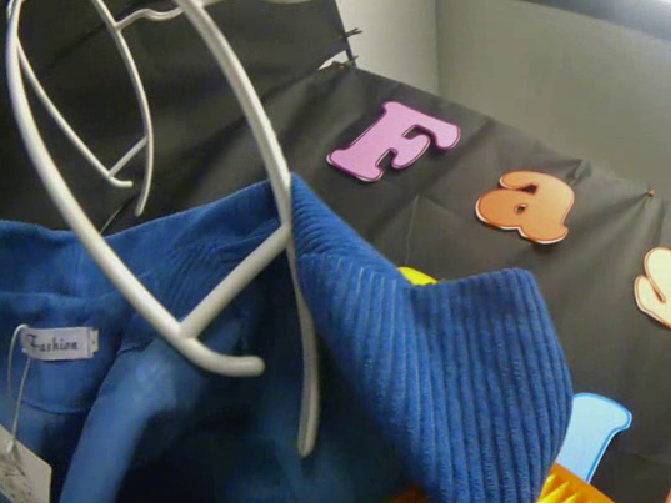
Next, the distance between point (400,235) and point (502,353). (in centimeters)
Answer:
I get 82.6 centimeters.
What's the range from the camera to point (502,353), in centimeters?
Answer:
Estimated at 9.8 centimeters.
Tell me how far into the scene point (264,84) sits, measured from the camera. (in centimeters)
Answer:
The camera is 120.7 centimeters from point (264,84).
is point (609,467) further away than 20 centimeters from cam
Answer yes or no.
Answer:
Yes
